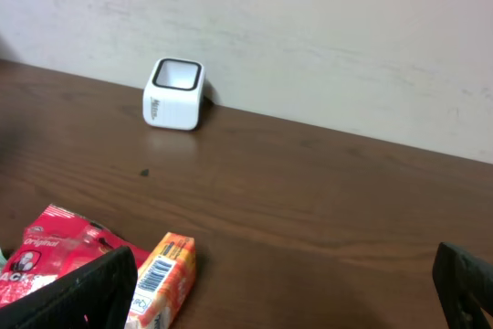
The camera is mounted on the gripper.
If we only count the gripper's forward direction, how far is the package at (168, 269) from the fingertips in cm? 9.0 cm or so.
In the left-right direction, how far is the package at (168, 269) from the fingers in cm? Should be 8.2 cm to the left.
